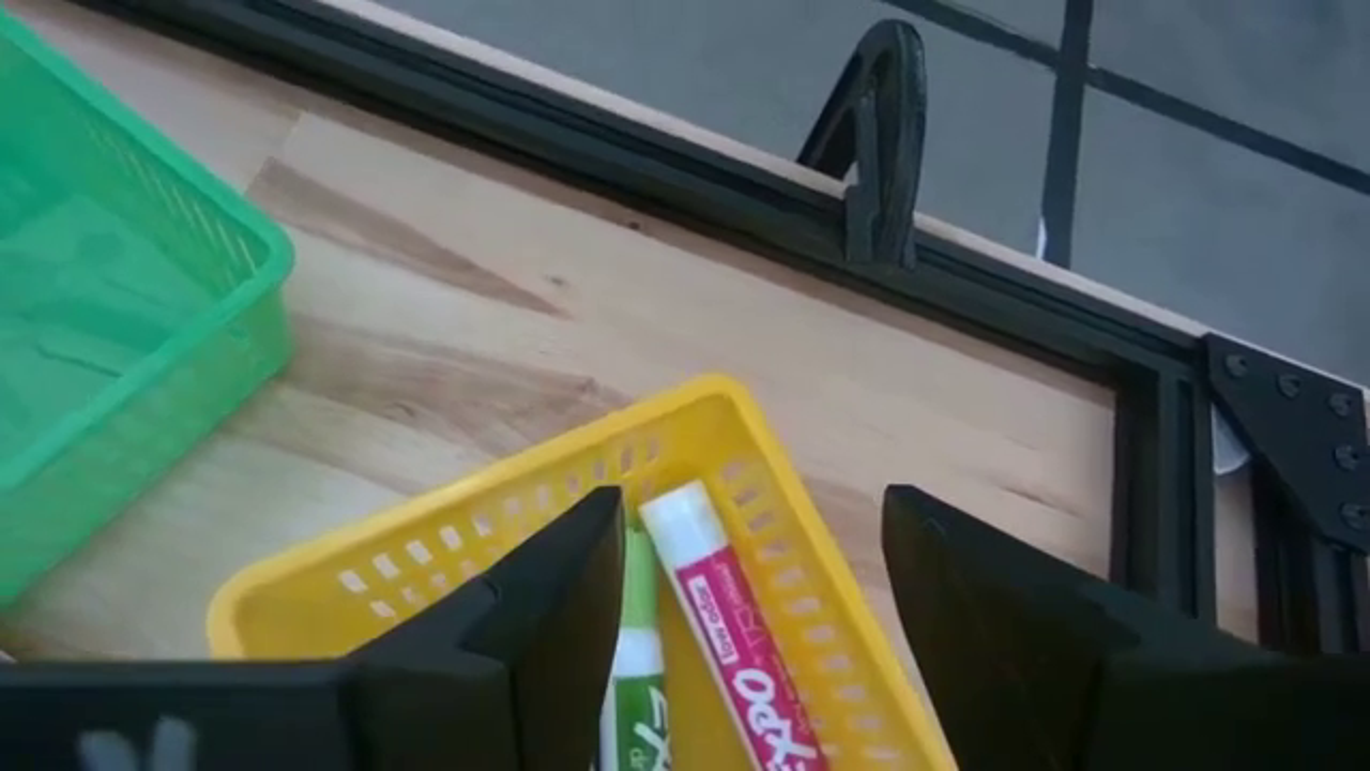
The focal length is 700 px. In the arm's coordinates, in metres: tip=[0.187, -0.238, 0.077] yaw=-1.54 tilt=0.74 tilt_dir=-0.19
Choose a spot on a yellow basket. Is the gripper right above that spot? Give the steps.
Yellow basket: at (335, 590)
Where the gripper would land: (674, 561)
Offset right in the image: about -0.073 m
Offset up in the image: about -0.010 m
Image right, in the arm's axes = (cos(yaw), sin(yaw)) = (cos(-1.54), sin(-1.54)) = (0.031, -1.000)
Image up, in the arm's axes = (-sin(yaw), cos(yaw)) = (1.000, 0.031)
Move = offset right * image right + offset up * image up = -0.073 * (0.031, -1.000) + (-0.010) * (1.000, 0.031) = (-0.012, 0.073) m
New position = tip + move = (0.187, -0.238) + (-0.012, 0.073) = (0.175, -0.165) m
Distance to move = sqrt((-0.012)^2 + 0.073^2) = 0.074 m
Lined up (within 0.02 m)? 0.074 >= 0.02, so no
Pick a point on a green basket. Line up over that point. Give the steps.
Green basket: at (144, 258)
Where the gripper would land: (674, 561)
Offset right in the image: about -0.150 m
Offset up in the image: about 0.084 m
Image right, in the arm's axes = (cos(yaw), sin(yaw)) = (cos(-1.54), sin(-1.54)) = (0.031, -1.000)
Image up, in the arm's axes = (-sin(yaw), cos(yaw)) = (1.000, 0.031)
Move = offset right * image right + offset up * image up = -0.150 * (0.031, -1.000) + 0.084 * (1.000, 0.031) = (0.079, 0.153) m
New position = tip + move = (0.187, -0.238) + (0.079, 0.153) = (0.266, -0.085) m
Distance to move = sqrt(0.079^2 + 0.153^2) = 0.172 m
Already lined up (within 0.02 m)? 0.172 >= 0.02, so no
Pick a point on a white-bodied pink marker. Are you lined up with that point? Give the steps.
White-bodied pink marker: at (681, 523)
Where the gripper would land: (674, 561)
Offset right in the image: about 0.002 m
Offset up in the image: about 0.010 m
Image right, in the arm's axes = (cos(yaw), sin(yaw)) = (cos(-1.54), sin(-1.54)) = (0.031, -1.000)
Image up, in the arm's axes = (-sin(yaw), cos(yaw)) = (1.000, 0.031)
Move = offset right * image right + offset up * image up = 0.002 * (0.031, -1.000) + 0.010 * (1.000, 0.031) = (0.010, -0.002) m
New position = tip + move = (0.187, -0.238) + (0.010, -0.002) = (0.197, -0.240) m
Distance to move = sqrt(0.010^2 + (-0.002)^2) = 0.010 m
Lined up (within 0.02 m)? 0.010 < 0.02, so yes
